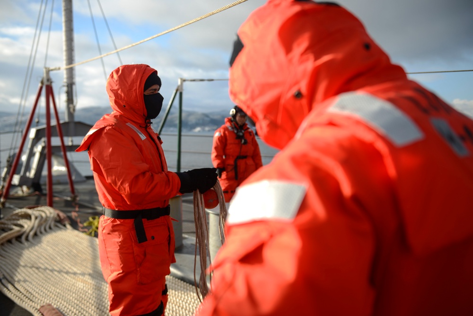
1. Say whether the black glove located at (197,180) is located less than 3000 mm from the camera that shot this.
Yes.
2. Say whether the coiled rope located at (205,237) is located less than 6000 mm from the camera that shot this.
Yes.
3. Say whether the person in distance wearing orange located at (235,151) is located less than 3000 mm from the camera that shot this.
No.
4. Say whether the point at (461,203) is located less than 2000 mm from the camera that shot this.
Yes.
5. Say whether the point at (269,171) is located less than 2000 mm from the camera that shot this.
Yes.
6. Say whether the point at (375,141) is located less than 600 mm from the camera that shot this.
No.
